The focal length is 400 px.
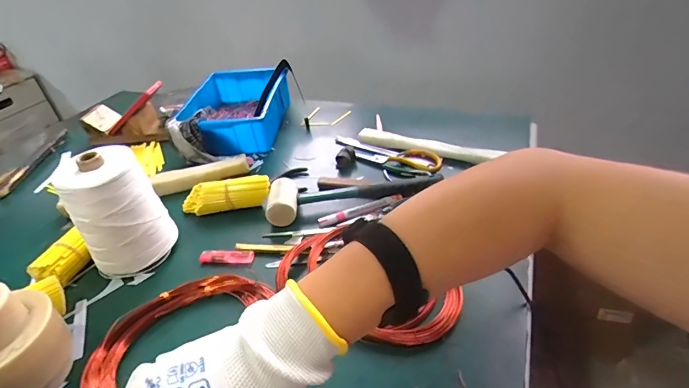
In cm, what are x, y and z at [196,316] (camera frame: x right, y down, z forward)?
(-18.4, 15.2, 49.1)

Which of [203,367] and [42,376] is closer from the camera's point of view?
[203,367]

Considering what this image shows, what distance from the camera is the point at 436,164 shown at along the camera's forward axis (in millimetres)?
718

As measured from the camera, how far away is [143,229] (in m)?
0.542

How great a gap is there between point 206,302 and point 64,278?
228 millimetres

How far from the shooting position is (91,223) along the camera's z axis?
1.689ft

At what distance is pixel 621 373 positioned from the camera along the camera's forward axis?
1109 millimetres

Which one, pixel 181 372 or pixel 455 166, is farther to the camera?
pixel 455 166

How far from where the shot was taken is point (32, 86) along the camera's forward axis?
7.231ft

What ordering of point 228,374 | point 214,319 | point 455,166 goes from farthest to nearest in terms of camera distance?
point 455,166, point 214,319, point 228,374

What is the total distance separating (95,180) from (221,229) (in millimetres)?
202

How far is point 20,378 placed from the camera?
0.399 m

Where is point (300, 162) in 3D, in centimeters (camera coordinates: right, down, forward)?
(-8.9, -6.3, 79.5)

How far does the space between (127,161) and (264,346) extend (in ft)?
1.372

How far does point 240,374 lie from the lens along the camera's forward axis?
0.223 m

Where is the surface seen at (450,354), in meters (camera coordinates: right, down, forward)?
(0.116, 0.176, 0.435)

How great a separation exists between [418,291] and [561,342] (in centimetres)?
110.5

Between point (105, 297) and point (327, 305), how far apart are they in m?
0.458

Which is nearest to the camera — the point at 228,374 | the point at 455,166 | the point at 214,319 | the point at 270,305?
the point at 228,374

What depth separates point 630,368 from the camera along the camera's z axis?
109.7 cm

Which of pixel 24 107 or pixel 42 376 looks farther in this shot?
pixel 24 107

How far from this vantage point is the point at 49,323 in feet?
1.397

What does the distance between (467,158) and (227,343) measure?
603 millimetres
